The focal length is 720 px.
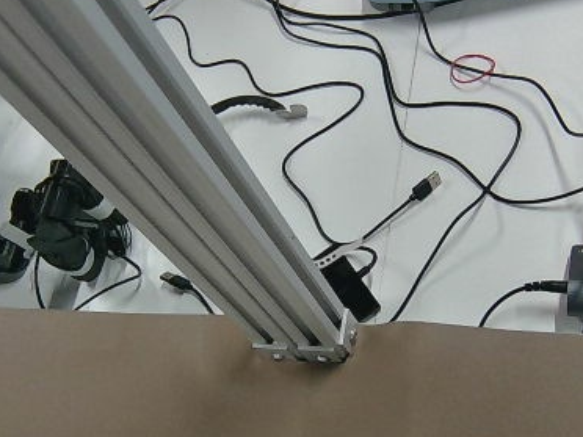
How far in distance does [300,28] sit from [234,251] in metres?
0.511

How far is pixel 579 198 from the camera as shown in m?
0.606

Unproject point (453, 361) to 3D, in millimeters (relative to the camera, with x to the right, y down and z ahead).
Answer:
(105, 92, 463)

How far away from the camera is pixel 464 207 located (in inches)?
25.17

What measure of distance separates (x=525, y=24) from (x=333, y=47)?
0.199 m

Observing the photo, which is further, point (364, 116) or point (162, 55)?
point (364, 116)

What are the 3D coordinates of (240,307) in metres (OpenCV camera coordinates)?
(-0.031, 0.055, 0.441)

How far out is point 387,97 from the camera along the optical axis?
0.736m

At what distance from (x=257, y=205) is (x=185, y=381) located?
213 millimetres

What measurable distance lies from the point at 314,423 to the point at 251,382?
57 mm

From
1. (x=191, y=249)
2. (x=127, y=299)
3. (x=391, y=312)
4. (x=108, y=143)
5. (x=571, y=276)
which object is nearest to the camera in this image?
(x=108, y=143)

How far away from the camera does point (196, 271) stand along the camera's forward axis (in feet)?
1.316

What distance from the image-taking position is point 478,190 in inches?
25.32

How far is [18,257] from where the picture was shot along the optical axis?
2.547 ft

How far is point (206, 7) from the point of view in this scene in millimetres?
903

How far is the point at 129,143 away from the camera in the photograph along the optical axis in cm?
29.5

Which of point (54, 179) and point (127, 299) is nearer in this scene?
point (54, 179)

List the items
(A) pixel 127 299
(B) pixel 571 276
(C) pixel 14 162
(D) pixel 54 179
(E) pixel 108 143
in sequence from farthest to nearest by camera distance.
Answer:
1. (C) pixel 14 162
2. (A) pixel 127 299
3. (D) pixel 54 179
4. (B) pixel 571 276
5. (E) pixel 108 143

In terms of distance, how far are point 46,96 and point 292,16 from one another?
0.601m

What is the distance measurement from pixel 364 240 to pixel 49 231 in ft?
0.927

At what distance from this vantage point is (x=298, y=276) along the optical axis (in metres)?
0.418

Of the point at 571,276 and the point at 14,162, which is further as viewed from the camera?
the point at 14,162

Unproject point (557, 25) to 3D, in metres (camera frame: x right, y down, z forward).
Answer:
(0.253, -0.183, 0.705)
